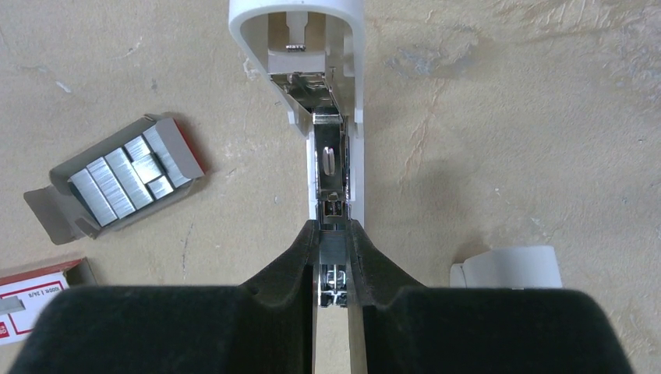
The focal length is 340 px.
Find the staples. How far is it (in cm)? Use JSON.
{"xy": [125, 181], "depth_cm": 18.8}
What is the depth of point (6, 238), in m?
0.208
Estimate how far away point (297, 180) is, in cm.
18.9
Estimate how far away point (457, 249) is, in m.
0.190
